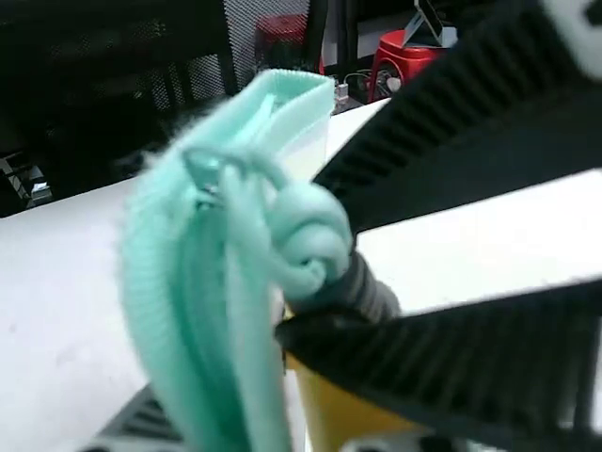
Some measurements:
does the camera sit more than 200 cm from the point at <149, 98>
no

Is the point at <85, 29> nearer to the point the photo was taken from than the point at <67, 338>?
no

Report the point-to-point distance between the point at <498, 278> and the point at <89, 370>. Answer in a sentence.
I'd say 32.5 cm.

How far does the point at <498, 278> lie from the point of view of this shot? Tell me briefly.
34.7 cm, roughly.

